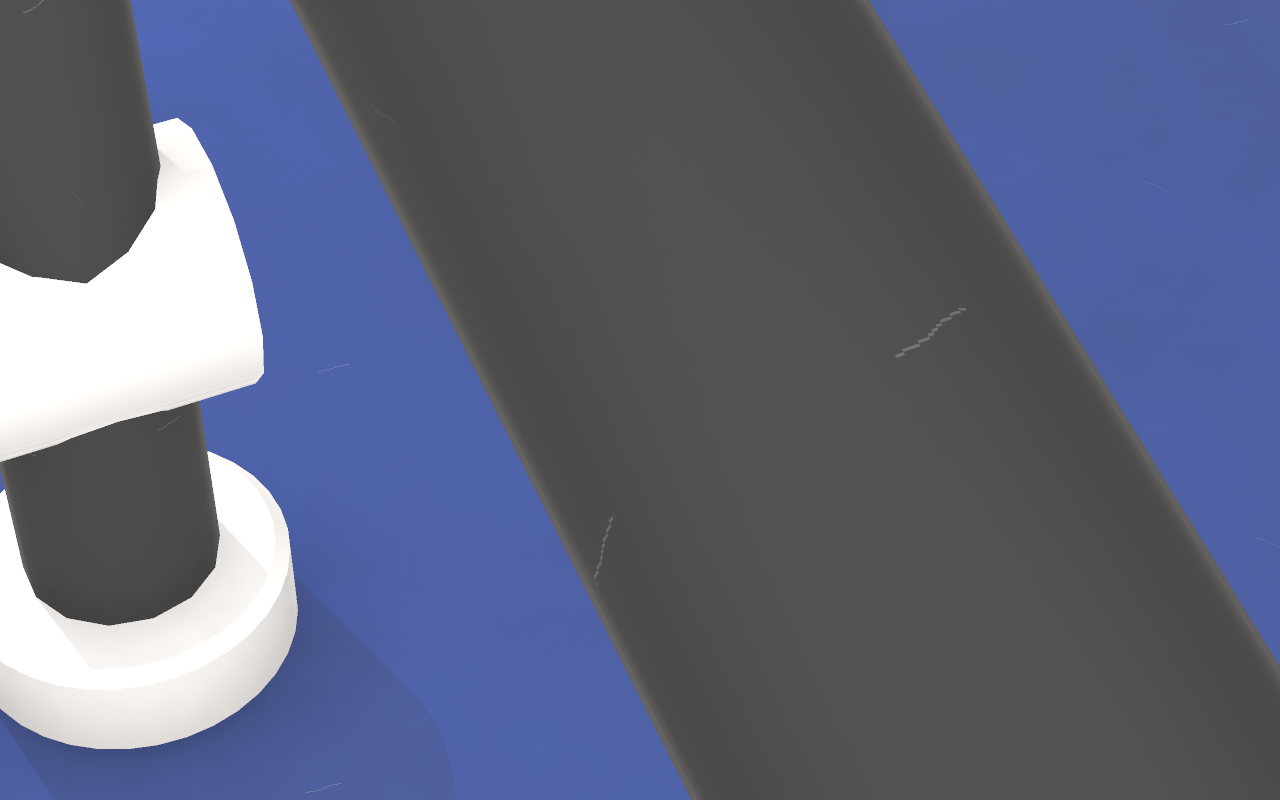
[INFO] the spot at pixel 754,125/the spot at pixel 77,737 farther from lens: the spot at pixel 77,737
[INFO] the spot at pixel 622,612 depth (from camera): 254 millimeters
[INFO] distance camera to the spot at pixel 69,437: 681 millimeters
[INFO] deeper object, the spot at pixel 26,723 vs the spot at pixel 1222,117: the spot at pixel 1222,117
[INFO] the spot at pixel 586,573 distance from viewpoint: 263 millimeters
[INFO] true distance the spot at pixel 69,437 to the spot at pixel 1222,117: 471 millimeters
